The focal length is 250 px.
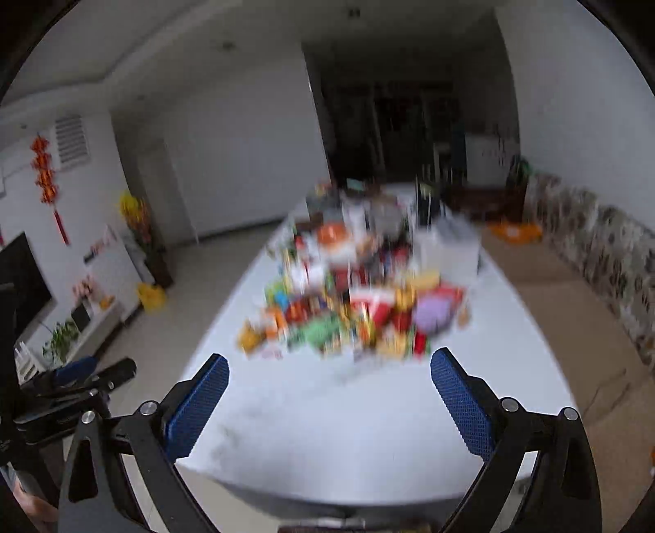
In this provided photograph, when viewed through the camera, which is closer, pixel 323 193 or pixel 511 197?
pixel 323 193

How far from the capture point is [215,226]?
3630 millimetres

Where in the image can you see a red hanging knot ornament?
(45, 172)

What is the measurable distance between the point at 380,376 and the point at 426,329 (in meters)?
0.120

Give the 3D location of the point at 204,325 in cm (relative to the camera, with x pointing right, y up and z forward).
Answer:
(-101.7, -32.6, 184.3)

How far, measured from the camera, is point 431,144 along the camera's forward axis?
445.0cm

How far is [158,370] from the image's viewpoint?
146.9 centimetres

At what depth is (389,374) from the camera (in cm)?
41.1

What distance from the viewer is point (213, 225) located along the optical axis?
142.72 inches

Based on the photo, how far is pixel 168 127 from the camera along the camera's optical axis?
8.979 feet

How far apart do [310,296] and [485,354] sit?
38.6cm

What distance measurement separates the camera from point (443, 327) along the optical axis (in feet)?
1.554

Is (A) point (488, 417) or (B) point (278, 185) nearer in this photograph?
(A) point (488, 417)

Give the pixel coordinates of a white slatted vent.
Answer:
[72, 142]

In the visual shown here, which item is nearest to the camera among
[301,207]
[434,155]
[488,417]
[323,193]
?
[488,417]

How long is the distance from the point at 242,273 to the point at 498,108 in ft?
15.859

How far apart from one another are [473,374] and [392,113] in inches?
243.70

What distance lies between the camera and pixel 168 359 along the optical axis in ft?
5.117

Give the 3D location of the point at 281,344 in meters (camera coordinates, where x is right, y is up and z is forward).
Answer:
(-0.103, -0.127, 0.525)
